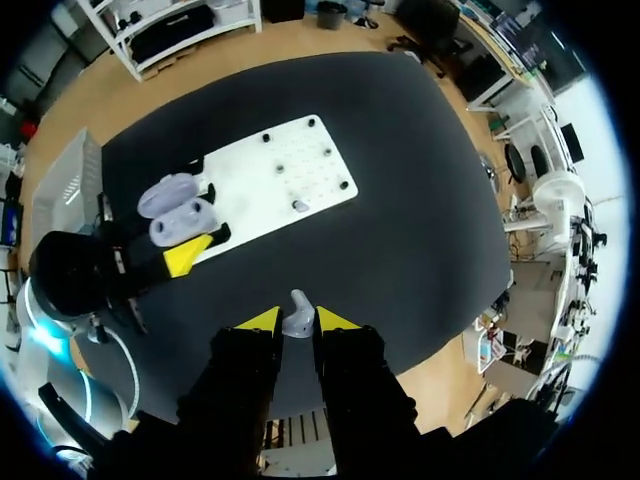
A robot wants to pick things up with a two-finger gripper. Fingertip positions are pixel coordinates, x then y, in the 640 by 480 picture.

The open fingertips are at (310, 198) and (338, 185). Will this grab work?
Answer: No

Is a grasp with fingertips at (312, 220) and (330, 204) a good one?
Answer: No

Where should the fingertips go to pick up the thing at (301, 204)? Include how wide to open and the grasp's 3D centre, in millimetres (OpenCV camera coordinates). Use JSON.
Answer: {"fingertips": [[294, 221], [305, 199]], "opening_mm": 36, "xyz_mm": [-9, -34, 307]}

